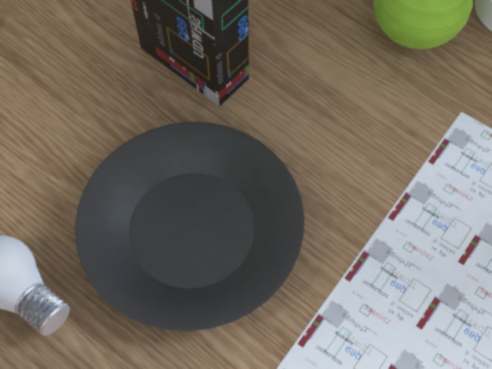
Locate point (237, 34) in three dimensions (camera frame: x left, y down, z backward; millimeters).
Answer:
(7, -110, -547)

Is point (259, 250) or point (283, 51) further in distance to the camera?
point (283, 51)

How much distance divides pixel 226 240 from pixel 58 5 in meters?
0.270

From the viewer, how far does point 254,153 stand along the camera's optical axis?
1.841 feet

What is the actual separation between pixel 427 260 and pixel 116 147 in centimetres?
25.2

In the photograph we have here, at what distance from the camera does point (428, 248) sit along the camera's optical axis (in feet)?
1.780

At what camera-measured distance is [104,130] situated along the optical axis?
0.592 meters

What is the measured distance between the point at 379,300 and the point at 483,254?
86 mm

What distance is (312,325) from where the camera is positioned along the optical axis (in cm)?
51.7

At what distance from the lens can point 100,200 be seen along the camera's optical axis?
54.6cm

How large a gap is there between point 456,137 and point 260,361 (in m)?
0.235

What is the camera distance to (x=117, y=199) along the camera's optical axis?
0.552 m

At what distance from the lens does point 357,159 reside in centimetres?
57.8

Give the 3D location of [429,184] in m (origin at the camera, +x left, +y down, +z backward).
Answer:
(-0.140, 0.000, -0.567)

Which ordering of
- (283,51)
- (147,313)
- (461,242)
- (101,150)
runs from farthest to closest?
(283,51) → (101,150) → (461,242) → (147,313)

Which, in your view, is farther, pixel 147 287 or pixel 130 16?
pixel 130 16

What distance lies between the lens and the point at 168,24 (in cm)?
55.9
